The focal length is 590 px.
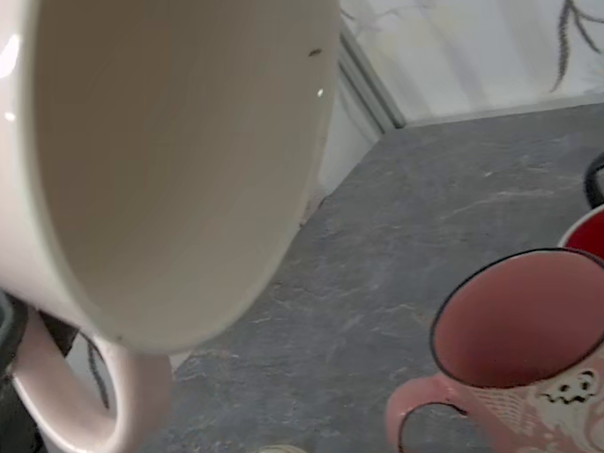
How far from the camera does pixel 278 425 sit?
0.55 meters

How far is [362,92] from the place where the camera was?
2.938ft

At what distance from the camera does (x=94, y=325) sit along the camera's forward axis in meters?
0.07

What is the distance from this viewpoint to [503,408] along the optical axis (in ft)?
0.98

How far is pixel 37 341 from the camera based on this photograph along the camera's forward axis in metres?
0.12

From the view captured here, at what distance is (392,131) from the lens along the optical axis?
0.88 m

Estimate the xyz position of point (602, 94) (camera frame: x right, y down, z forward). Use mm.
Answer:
(285, -124, 678)

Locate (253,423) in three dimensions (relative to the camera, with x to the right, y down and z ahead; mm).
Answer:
(-50, 174, 573)

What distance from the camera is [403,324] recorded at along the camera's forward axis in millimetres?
563

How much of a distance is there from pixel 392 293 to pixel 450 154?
0.671 feet

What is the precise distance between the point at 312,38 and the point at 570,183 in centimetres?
52.0

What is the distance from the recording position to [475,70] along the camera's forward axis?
2.554 ft

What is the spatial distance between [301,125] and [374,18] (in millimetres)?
748

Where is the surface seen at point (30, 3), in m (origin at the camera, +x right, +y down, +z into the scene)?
(-0.028, -0.021, 0.056)

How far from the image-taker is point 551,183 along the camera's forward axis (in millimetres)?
598
